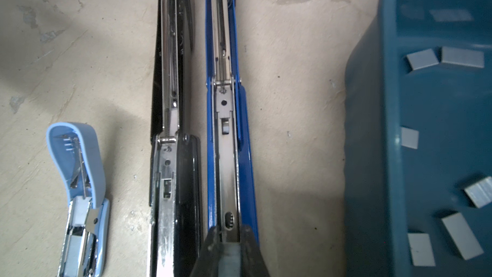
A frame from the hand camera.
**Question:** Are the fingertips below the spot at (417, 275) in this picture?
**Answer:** no

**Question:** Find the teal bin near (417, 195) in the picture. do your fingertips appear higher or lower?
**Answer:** lower

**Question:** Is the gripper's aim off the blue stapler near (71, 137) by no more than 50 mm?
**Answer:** no

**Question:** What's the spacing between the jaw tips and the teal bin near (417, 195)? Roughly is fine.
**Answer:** 131 mm

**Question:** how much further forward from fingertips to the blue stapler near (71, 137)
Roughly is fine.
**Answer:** 51 mm

